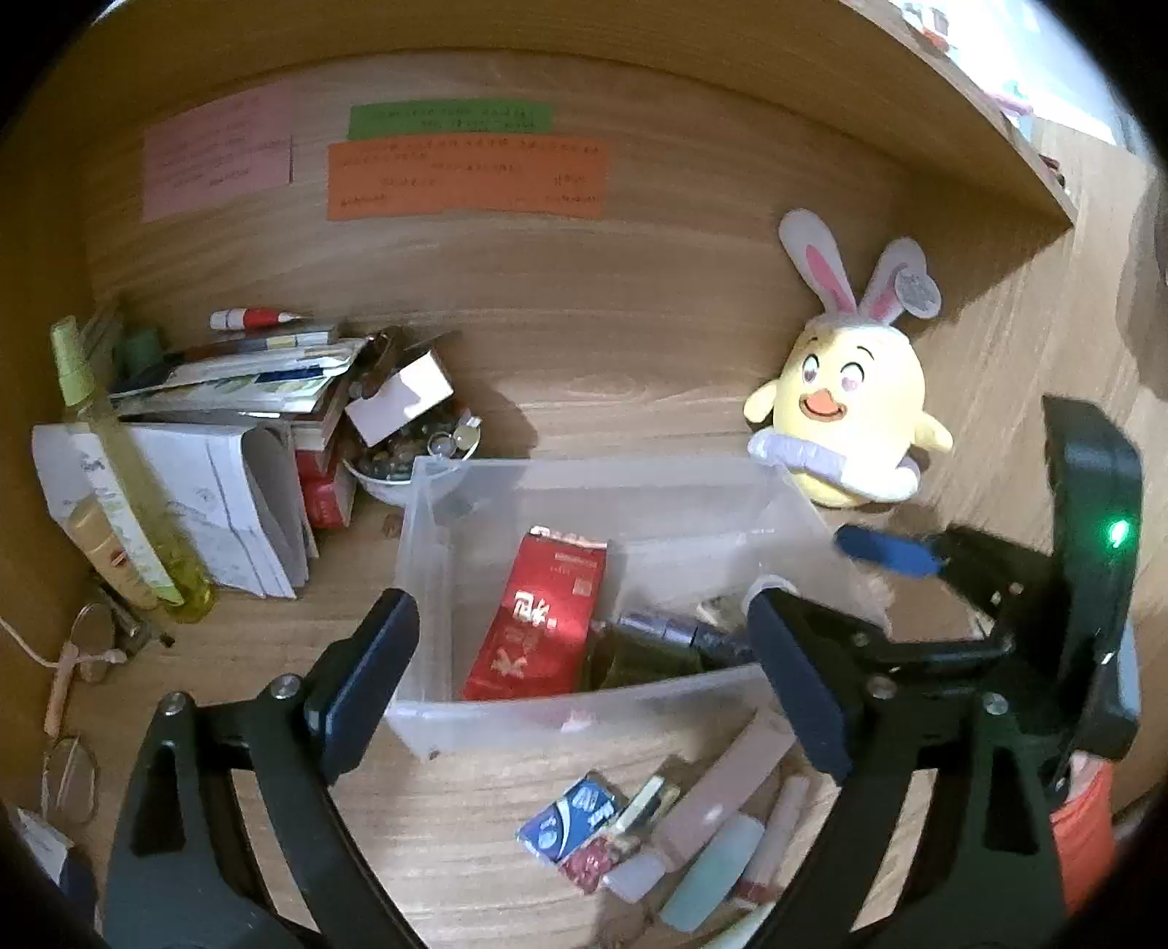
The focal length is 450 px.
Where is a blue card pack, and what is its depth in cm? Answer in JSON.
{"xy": [570, 809], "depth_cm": 17.5}
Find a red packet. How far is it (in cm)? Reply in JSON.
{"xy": [536, 620], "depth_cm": 25.1}
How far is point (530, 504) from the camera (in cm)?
30.0
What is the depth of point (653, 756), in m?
0.209
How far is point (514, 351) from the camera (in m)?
0.365
